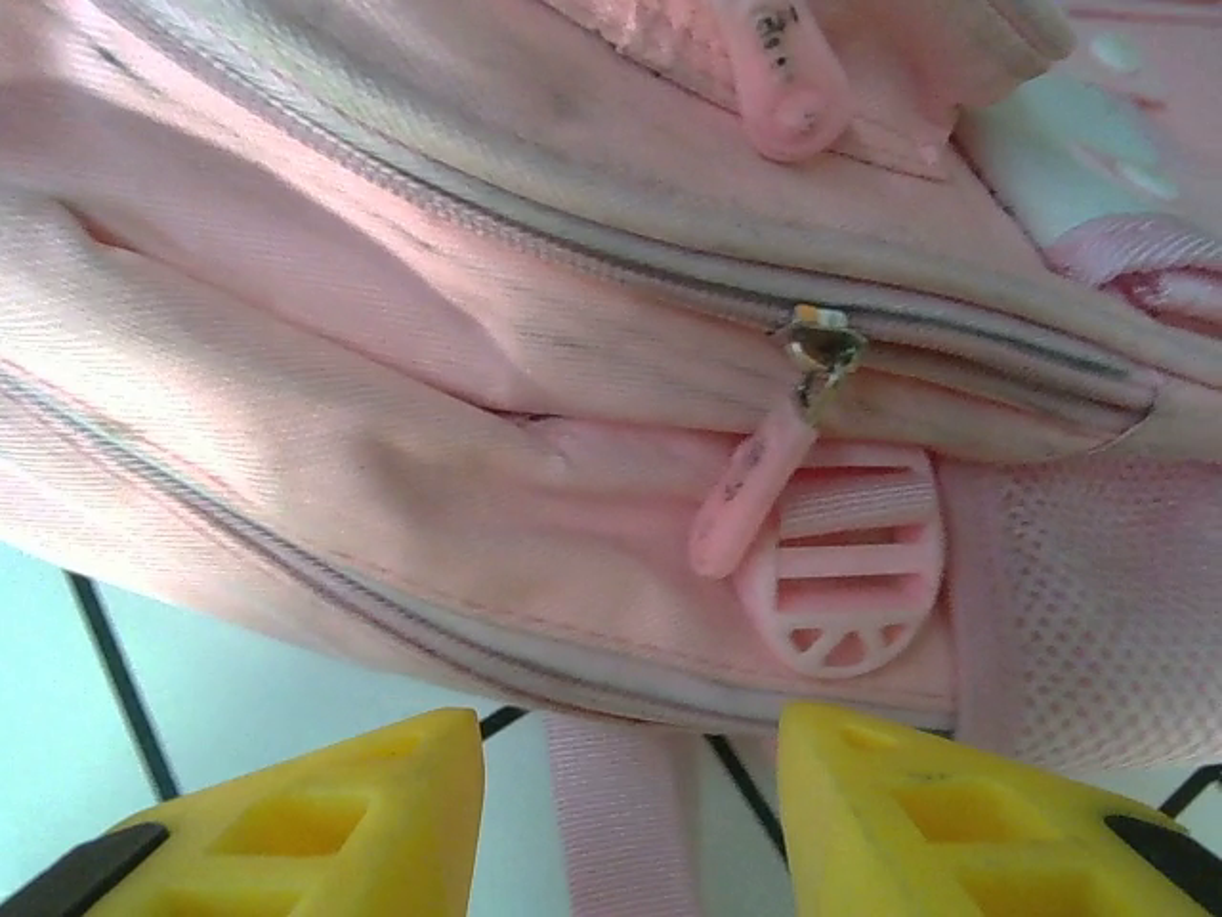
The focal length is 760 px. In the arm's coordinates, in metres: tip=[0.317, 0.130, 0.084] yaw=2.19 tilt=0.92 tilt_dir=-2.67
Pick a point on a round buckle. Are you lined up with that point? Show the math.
Round buckle: pixel (841, 583)
Where the gripper would land if lowered vertically: (562, 777)
Error right in the image ≈ 0.038 m
Error up in the image ≈ 0.026 m
Image right, in the arm's axes = (cos(yaw), sin(yaw)) = (cos(2.19), sin(2.19)) = (-0.580, 0.814)
Image up, in the arm's axes = (-sin(yaw), cos(yaw)) = (-0.814, -0.580)
Move = error right × image right + error up × image up = 0.038 × (-0.580, 0.814) + 0.026 × (-0.814, -0.580) = (-0.043, 0.016) m
Target = tip + move = (0.317, 0.130) + (-0.043, 0.016) = (0.274, 0.146) m
Length of the move = √((-0.043)² + 0.016²) = 0.046 m
Lined up (within 0.02 m)? 0.046 ≥ 0.02, so no
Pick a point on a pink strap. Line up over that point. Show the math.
Pink strap: pixel (621, 824)
Where the gripper would land if lowered vertically: (562, 777)
Error right in the image ≈ 0.012 m
Error up in the image ≈ -0.009 m
Image right, in the arm's axes = (cos(yaw), sin(yaw)) = (cos(2.19), sin(2.19)) = (-0.580, 0.814)
Image up, in the arm's axes = (-sin(yaw), cos(yaw)) = (-0.814, -0.580)
Move = error right × image right + error up × image up = 0.012 × (-0.580, 0.814) + (-0.009) × (-0.814, -0.580) = (0.000, 0.015) m
Target = tip + move = (0.317, 0.130) + (0.000, 0.015) = (0.317, 0.145) m
Length of the move = √(0.000² + 0.015²) = 0.015 m
Lined up before moving (within 0.02 m)? 0.015 < 0.02, so yes
